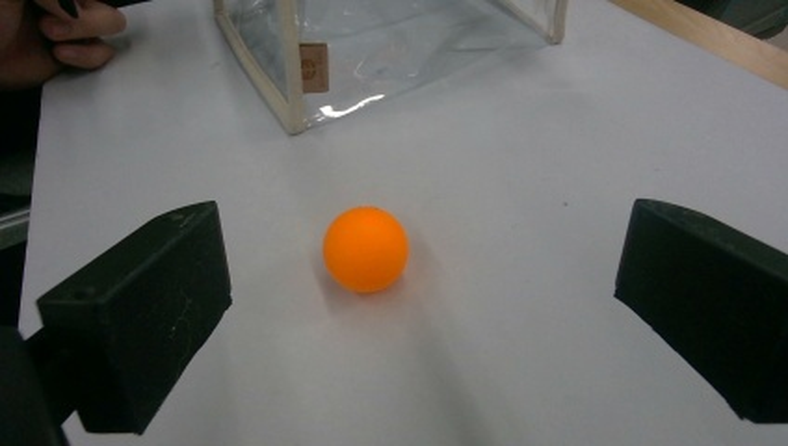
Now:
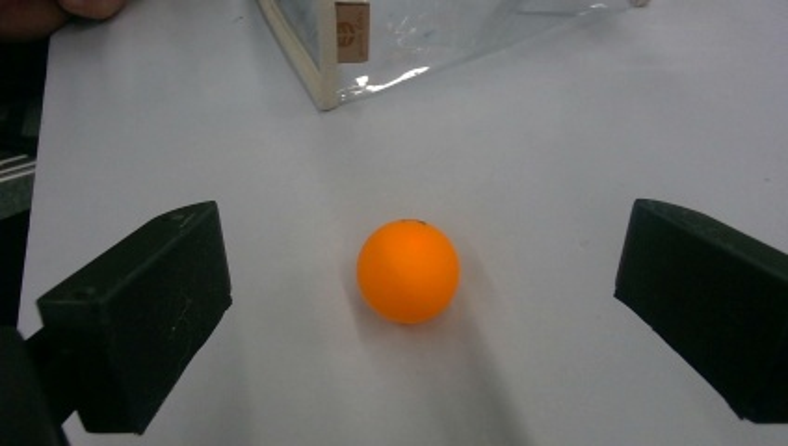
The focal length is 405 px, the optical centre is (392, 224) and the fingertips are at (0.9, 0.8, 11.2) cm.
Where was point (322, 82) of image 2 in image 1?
[290, 111]
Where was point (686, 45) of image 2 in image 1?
[593, 73]
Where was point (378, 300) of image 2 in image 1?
[341, 273]
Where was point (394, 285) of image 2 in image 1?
[354, 257]
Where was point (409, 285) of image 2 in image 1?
[366, 256]
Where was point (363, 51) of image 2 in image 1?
[324, 82]
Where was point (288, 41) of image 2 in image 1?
[260, 80]
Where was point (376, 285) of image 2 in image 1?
[339, 261]
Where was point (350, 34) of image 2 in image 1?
[312, 69]
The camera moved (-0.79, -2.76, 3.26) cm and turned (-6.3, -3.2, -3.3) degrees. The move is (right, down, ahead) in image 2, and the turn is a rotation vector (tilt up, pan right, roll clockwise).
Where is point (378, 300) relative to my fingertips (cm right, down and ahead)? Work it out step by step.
Same point in image 1: (341, 273)
Lens distortion: small
With the camera's turn undone = (341, 273) rotated by (6.3, 3.2, 3.3) degrees = (363, 226)
Shift in y = 226 - 300 = -74 px
Pixels from centre = 226 - 224 = 2 px
Depth = (focal length * move down - pixels from centre * move ahead) / shift = (405 * (-2.76) - 2 * 3.26) / (-74) = (-1117.8 - 6.52) / (-74) = -1124.32 / (-74) = 15.2 cm
Right of the camera = (x - centre x) * depth / focal length = (378 - 392) * 15.2 / 405 = -0.5 cm
Down from the camera = (y - centre y) * depth / focal length = (300 - 224) * 15.2 / 405 = 2.9 cm
From the fingertips = (right, down, depth) - fingertips = (-0.5, 2.9, 15.2) - (0.9, 0.8, 11.2) = (-1.4, 2.1, 4.0) cm
Would the fingertips close on that exact spot? no
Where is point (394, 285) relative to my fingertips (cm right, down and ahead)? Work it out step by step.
Same point in image 1: (354, 257)
Lens distortion: small
With the camera's turn undone = (354, 257) rotated by (6.3, 3.2, 3.3) degrees = (376, 211)
Shift in y = 211 - 285 = -74 px
Pixels from centre = 211 - 224 = -13 px
Depth = (focal length * move down - pixels from centre * move ahead) / shift = (405 * (-2.76) - (-13) * 3.26) / (-74) = (-1117.8 - (-42.38)) / (-74) = -1075.42 / (-74) = 14.5 cm
Right of the camera = (x - centre x) * depth / focal length = (394 - 392) * 14.5 / 405 = 0.1 cm
Down from the camera = (y - centre y) * depth / focal length = (285 - 224) * 14.5 / 405 = 2.2 cm
From the fingertips = (right, down, depth) - fingertips = (0.1, 2.2, 14.5) - (0.9, 0.8, 11.2) = (-0.8, 1.4, 3.3) cm
Would the fingertips close on that exact spot? no
